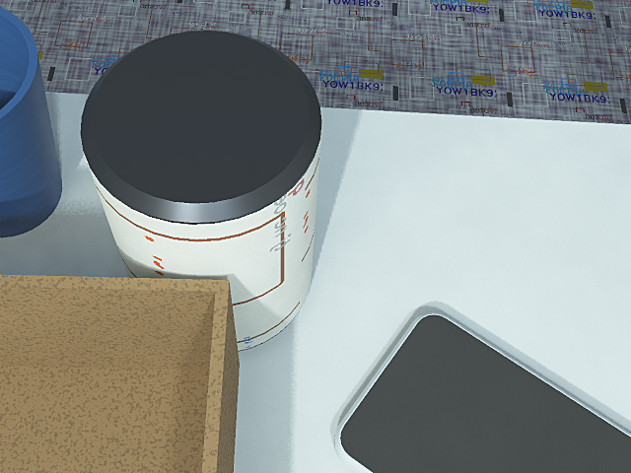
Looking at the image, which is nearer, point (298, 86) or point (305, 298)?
point (298, 86)

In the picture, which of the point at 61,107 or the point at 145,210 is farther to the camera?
the point at 61,107

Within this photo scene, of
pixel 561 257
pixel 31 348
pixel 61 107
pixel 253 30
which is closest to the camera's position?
pixel 31 348

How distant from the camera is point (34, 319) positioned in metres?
0.280

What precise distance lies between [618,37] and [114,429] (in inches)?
46.85

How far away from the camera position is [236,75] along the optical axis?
0.257 metres

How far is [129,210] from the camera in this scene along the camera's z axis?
9.43 inches

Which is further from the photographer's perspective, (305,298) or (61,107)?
(61,107)

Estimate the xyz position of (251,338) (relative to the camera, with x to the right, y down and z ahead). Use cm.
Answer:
(-2.5, 3.9, 31.7)

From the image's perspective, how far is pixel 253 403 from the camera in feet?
1.046

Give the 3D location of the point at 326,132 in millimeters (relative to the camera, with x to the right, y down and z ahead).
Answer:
(5, -49, 384)

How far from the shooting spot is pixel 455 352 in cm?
32.4

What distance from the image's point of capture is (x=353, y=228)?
1.179 ft

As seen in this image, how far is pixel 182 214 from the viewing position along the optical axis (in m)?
0.235

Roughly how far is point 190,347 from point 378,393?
0.074m

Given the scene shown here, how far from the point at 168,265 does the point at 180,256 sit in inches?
0.40

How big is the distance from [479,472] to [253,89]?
161 mm

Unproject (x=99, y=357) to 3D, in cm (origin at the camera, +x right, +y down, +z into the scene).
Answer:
(-8.2, 4.6, 31.0)

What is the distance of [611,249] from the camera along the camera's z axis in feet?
1.176

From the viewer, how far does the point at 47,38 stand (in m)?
1.247

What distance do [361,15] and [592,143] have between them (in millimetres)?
959

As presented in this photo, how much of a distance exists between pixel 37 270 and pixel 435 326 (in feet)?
0.545

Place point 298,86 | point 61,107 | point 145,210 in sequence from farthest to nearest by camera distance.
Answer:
point 61,107
point 298,86
point 145,210
